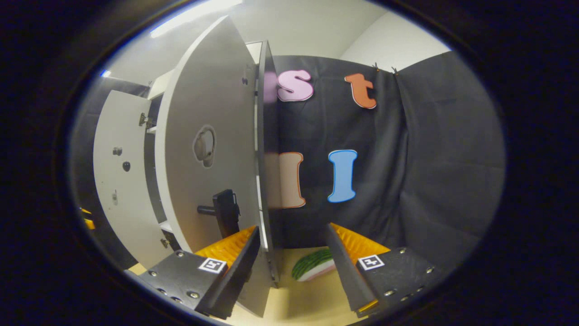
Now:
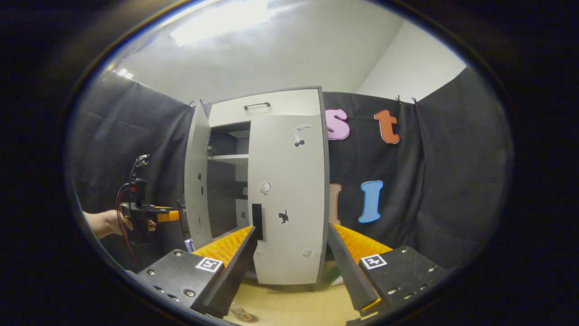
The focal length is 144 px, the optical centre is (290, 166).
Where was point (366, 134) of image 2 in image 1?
[334, 96]
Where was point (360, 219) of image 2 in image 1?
[330, 197]
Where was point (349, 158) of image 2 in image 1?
[312, 121]
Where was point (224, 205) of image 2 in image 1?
hidden
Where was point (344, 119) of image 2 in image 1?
[307, 80]
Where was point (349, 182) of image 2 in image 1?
[313, 150]
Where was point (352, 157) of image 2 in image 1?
[315, 121]
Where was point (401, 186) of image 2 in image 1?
[380, 158]
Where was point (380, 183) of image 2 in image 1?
[353, 152]
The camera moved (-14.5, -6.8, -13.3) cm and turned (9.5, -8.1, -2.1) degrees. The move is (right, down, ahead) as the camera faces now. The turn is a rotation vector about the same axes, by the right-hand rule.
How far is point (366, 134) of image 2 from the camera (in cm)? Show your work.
Same point in image 1: (334, 96)
Lens distortion: too large to triangulate
Depth ≈ 81.7 cm
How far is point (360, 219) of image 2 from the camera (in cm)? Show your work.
Same point in image 1: (330, 197)
Lens distortion: too large to triangulate
Depth ≈ 77.1 cm
